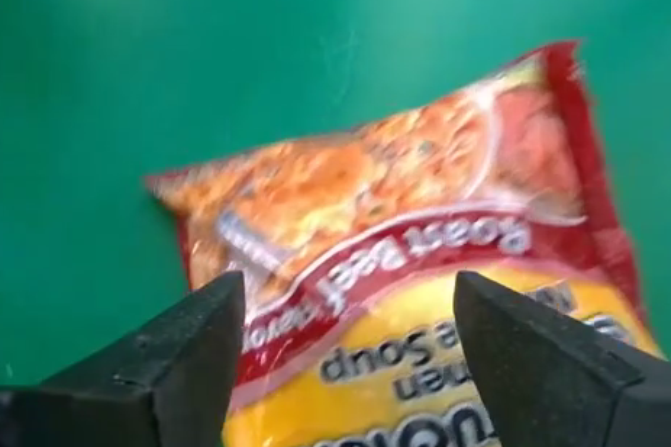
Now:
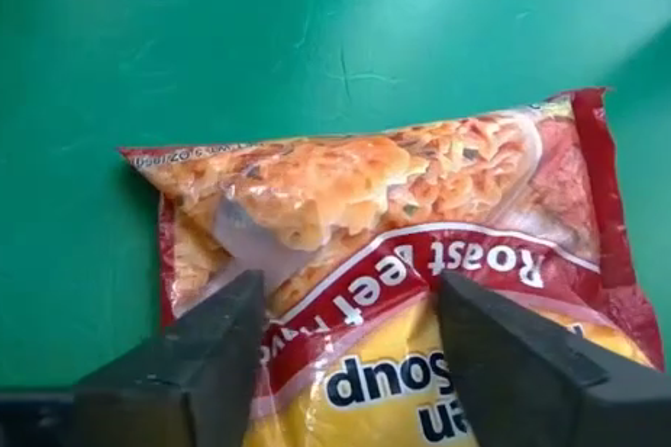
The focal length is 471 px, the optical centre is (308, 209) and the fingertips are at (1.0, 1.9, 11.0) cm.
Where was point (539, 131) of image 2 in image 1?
[500, 104]
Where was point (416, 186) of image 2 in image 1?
[380, 189]
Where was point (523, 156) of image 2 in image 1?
[482, 133]
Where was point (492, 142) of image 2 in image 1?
[447, 131]
